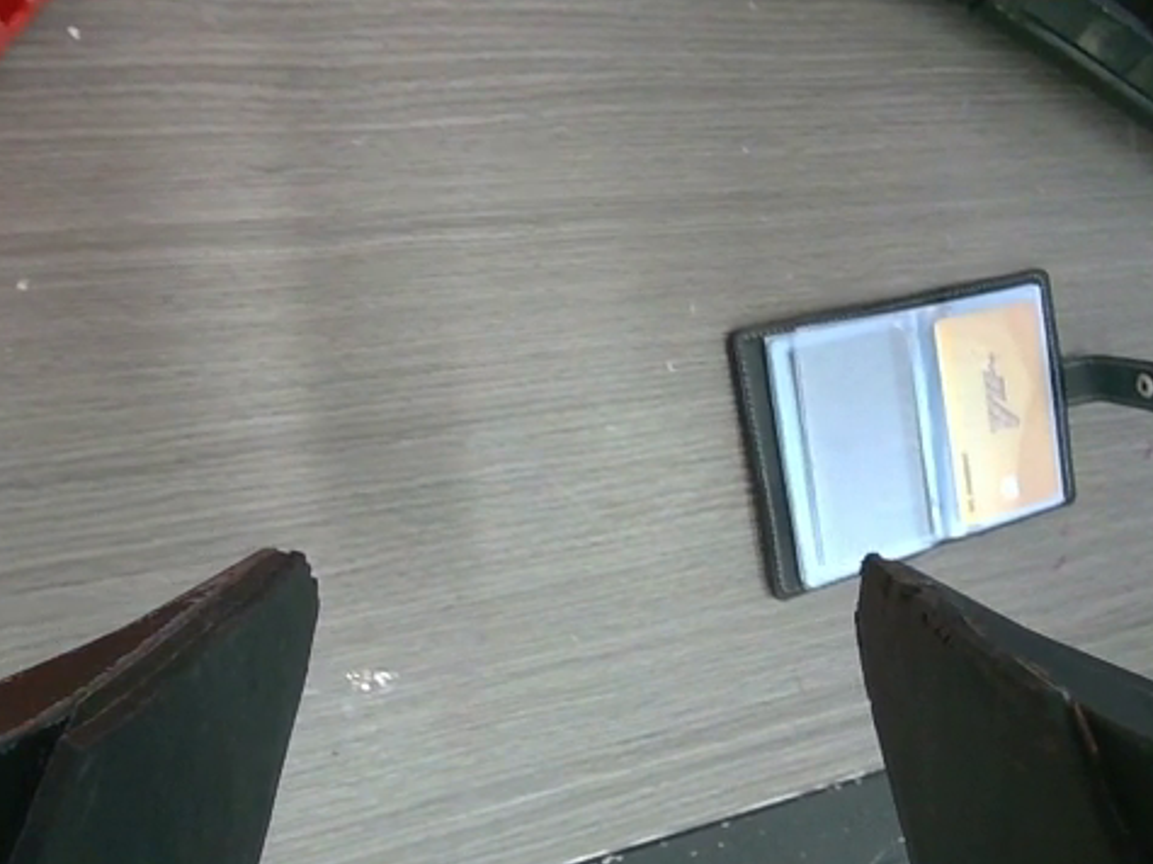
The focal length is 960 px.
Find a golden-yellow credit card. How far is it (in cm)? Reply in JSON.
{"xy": [994, 357], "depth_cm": 39.0}
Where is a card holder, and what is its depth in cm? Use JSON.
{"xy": [901, 418], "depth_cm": 37.2}
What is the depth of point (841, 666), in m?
0.381
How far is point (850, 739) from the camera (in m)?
0.385
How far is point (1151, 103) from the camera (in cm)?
37.9
